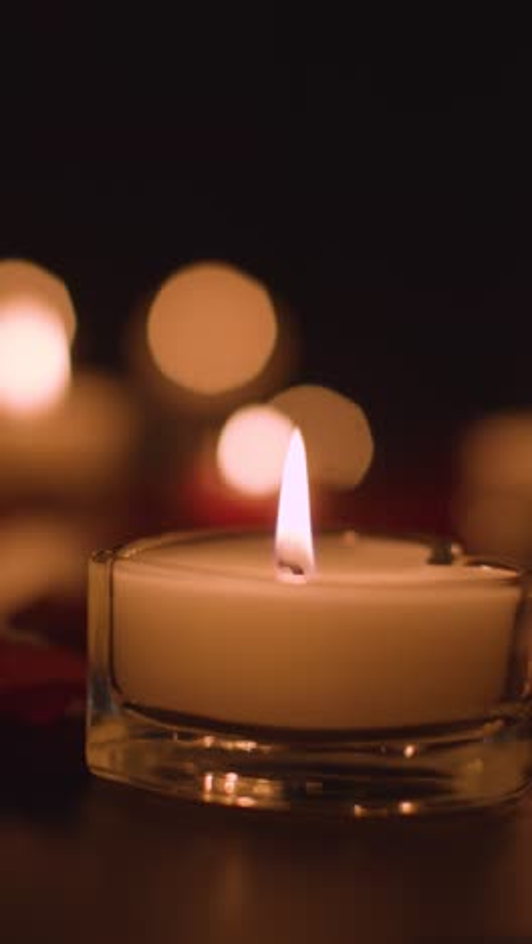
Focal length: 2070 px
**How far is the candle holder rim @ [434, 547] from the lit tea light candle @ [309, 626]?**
~1.1 in.

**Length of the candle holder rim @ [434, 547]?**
~1.7 in.

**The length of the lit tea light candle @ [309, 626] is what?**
~1.5 in.

